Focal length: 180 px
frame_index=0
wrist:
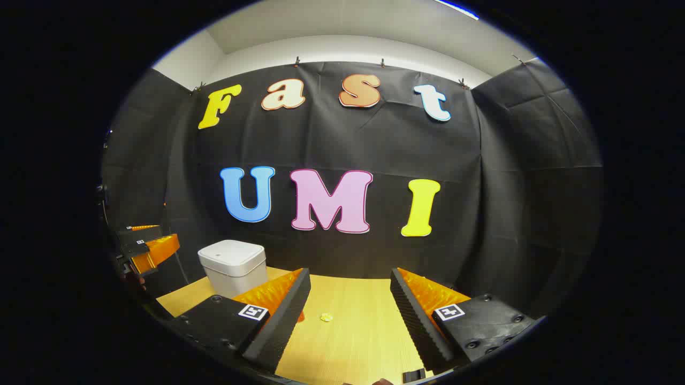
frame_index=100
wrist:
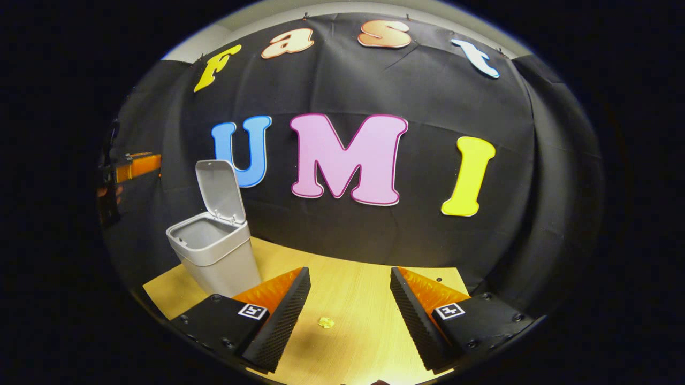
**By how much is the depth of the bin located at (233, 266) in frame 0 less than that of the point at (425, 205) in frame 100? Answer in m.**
0.145 meters.

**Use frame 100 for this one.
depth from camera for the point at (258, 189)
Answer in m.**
0.602 meters.

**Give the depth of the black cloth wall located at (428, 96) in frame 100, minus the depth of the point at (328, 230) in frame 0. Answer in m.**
-0.414 meters.

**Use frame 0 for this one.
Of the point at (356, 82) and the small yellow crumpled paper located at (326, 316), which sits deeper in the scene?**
The point at (356, 82).

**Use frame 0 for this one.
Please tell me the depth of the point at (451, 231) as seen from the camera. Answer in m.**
0.774 meters.

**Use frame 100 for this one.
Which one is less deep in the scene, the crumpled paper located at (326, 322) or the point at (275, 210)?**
The crumpled paper located at (326, 322).

